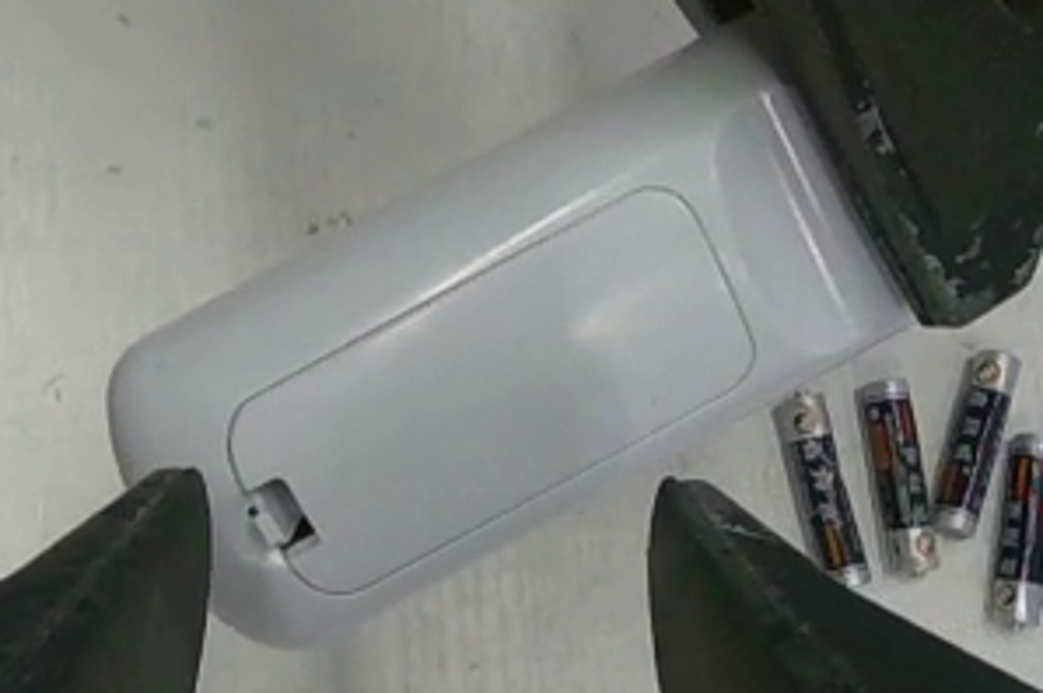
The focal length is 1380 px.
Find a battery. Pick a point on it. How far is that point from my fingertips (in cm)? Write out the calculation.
Where the fingertips would meet: pixel (424, 515), depth ≈ 14.9 cm
Battery: pixel (890, 418), depth ≈ 30.1 cm
Ahead = object depth − fingertip depth = 30.1 − 14.9 = 15.2 cm
Right of the fingertips ≈ 9.9 cm
Down from the fingertips ≈ -0.2 cm
Distance = √(ahead² + right² + down²) = √(15.2² + 9.9² + (-0.2)²) = 18.1 cm
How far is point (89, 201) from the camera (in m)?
0.292
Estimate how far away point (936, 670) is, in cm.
9.2
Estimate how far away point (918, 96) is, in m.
0.148
